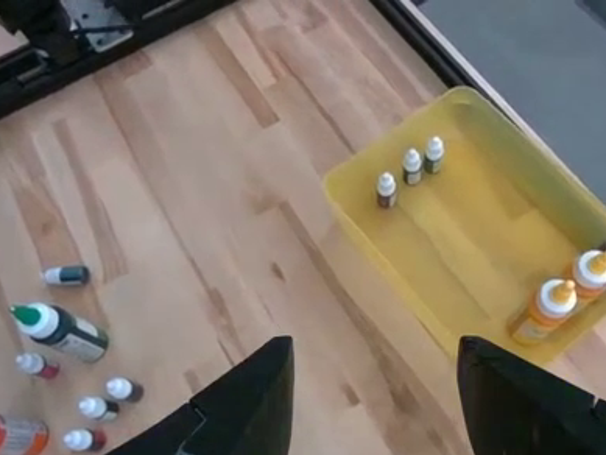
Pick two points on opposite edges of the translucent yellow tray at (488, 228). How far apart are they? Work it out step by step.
Physical size ≈ 25.3 cm
Edge pixels: (402, 124), (579, 335)
Size in pixels = √((579 - 402)² + (335 - 124)²) = 275 px
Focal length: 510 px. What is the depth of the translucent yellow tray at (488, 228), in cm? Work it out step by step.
Depth = focal length × physical size / size in pixels = 510 × 25.3 / 275 = 46.9 cm
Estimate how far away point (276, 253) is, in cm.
52.5
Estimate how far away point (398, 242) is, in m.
0.519
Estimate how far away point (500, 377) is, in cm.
9.0
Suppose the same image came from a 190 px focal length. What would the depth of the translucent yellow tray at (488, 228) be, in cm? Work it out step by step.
Depth = focal length × physical size / size in pixels = 190 × 25.3 / 275 = 17.5 cm
